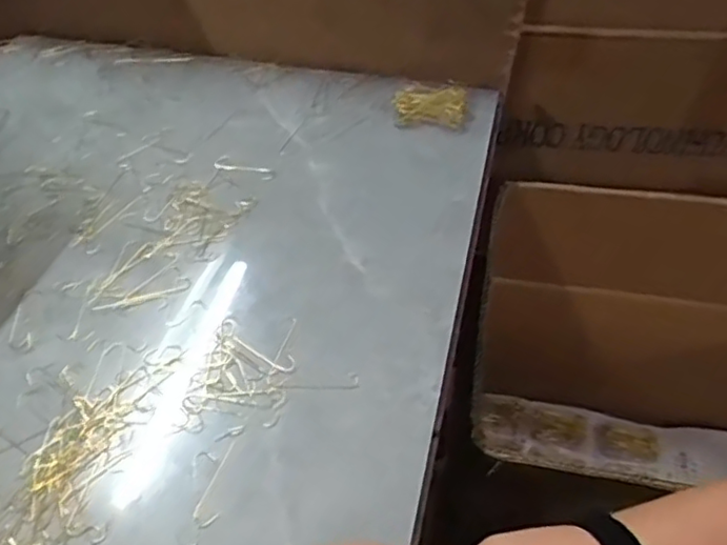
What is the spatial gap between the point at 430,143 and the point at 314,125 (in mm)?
125

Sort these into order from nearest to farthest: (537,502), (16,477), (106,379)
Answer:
(16,477), (106,379), (537,502)

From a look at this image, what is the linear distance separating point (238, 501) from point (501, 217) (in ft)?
1.540

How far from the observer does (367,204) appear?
0.589 metres

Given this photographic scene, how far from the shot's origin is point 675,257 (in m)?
0.767

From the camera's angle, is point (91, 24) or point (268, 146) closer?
point (268, 146)

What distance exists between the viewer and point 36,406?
450 mm

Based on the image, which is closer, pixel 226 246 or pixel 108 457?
pixel 108 457

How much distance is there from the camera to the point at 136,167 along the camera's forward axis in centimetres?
63.9

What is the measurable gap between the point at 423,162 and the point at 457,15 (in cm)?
16.4

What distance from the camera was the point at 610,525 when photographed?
382 mm

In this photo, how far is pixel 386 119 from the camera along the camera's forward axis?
0.682 meters

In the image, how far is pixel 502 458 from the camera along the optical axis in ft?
1.666

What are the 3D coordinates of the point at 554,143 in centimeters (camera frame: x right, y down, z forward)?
(22.8, -15.4, 80.4)

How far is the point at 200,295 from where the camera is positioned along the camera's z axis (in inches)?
20.60

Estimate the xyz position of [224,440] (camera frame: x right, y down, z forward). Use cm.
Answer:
(-9.3, 11.2, 43.4)

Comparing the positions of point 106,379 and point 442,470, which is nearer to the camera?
point 106,379

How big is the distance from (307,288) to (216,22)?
0.431 m

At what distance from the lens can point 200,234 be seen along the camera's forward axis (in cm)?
57.4

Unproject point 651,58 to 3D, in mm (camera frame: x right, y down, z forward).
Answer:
(309, -230, 731)

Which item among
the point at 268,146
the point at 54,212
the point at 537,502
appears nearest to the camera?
the point at 537,502

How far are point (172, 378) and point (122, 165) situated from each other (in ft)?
0.890

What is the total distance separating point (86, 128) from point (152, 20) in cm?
19.6
